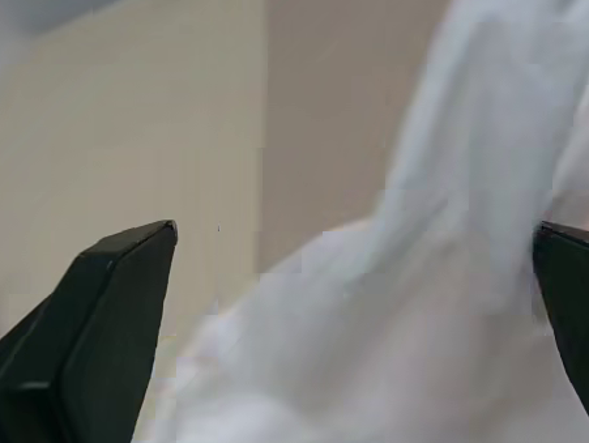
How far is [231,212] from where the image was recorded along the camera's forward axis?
0.346 m

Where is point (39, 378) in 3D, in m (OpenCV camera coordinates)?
(-0.029, 0.018, 0.060)

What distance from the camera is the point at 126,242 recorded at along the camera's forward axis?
85 mm

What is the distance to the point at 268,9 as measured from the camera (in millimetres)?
491

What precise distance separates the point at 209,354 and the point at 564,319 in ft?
0.685

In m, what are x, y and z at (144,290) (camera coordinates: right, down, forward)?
(-0.025, 0.011, 0.086)

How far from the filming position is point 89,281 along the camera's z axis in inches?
2.88

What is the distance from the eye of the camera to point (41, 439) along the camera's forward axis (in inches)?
2.47

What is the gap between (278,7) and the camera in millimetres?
485

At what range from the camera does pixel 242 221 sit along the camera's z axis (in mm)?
337

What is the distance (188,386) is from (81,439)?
8.42 inches

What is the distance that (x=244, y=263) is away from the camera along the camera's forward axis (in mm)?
313

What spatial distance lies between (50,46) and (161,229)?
0.760m

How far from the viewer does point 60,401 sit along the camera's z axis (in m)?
0.061

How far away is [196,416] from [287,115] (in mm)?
218

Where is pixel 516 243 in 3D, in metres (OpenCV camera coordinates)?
(0.041, 0.004, 0.097)
